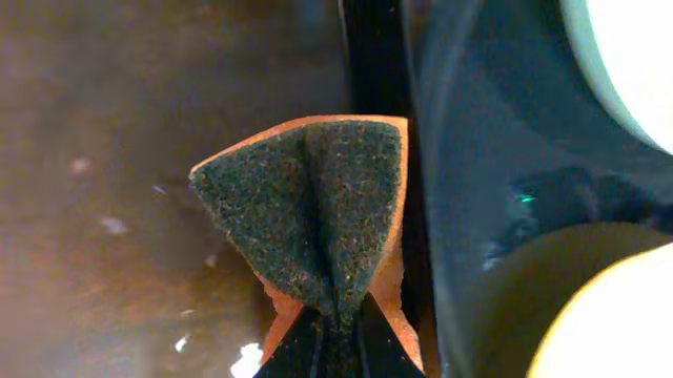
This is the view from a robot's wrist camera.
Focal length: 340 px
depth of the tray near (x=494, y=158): 13.6 centimetres.
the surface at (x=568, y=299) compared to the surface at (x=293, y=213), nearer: The surface at (x=293, y=213).
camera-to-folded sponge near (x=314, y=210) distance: 8.2 centimetres.
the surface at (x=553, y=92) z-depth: 13.9 centimetres.
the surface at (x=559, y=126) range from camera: 14.1 centimetres.
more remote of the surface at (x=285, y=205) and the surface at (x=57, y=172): The surface at (x=57, y=172).
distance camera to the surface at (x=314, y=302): 8.0 centimetres.
